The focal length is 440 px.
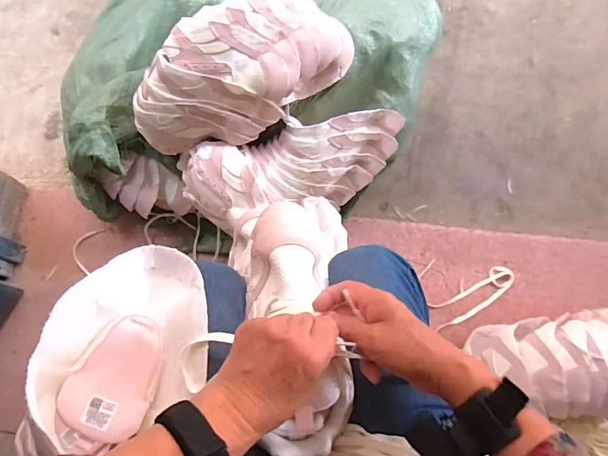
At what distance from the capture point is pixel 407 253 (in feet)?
3.08

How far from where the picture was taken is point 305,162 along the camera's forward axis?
74.0cm

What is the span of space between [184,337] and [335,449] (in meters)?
0.18

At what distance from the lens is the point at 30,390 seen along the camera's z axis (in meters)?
0.34

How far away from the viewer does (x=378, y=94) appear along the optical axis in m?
0.84

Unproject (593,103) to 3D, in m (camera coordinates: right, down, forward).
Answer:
(0.703, -0.303, 1.081)

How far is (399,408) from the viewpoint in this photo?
1.384 feet

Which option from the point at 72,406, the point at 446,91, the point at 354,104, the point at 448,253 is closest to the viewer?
the point at 72,406

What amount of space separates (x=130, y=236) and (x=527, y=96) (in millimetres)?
998

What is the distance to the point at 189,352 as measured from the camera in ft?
1.35

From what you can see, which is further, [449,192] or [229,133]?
[449,192]

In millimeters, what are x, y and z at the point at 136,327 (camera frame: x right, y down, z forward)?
(-168, 100, 431)

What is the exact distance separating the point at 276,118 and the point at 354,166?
0.16 meters

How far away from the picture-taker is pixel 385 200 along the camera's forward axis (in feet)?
3.25

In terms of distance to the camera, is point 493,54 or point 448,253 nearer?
point 448,253

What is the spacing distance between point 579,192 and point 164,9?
971mm

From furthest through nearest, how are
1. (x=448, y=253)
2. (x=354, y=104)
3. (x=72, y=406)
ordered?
1. (x=448, y=253)
2. (x=354, y=104)
3. (x=72, y=406)

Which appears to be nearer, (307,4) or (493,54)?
(307,4)

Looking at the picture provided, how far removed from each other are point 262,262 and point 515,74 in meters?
0.96

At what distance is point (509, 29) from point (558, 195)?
49.1cm

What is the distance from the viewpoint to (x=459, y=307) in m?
0.91

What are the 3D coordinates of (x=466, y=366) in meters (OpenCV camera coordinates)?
(0.121, 0.103, 0.330)

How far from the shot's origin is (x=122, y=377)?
41.7 cm
